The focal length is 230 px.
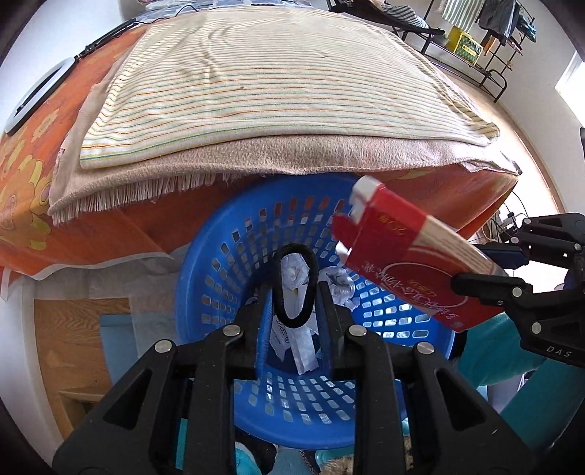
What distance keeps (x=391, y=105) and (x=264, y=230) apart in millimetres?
196

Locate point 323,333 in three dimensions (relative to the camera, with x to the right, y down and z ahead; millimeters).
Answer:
(12, 41, 82)

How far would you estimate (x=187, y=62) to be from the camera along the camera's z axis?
0.572ft

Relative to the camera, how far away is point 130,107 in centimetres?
13.6

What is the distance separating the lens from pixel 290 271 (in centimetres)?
34.1

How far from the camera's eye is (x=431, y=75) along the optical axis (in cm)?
28.6

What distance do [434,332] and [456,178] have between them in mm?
186

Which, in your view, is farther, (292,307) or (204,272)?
(292,307)

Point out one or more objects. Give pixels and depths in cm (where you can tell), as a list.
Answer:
- bed (256,91): 16.3 cm
- blue perforated basket (234,256): 24.1 cm
- white paper strip (304,347): 32.8 cm
- clothes rack (495,77)
- ring light (37,95)

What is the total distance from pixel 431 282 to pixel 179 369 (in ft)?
0.494

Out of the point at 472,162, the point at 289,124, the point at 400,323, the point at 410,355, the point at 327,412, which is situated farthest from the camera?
the point at 400,323

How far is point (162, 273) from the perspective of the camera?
365 mm

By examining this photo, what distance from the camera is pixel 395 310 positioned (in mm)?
263

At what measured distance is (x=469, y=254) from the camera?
0.357 ft

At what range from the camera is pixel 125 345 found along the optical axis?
0.307m

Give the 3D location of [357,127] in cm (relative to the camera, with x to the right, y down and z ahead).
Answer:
(4.9, -7.9, 15.6)

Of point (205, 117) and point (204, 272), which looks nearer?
point (205, 117)

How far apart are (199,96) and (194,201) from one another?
91 mm
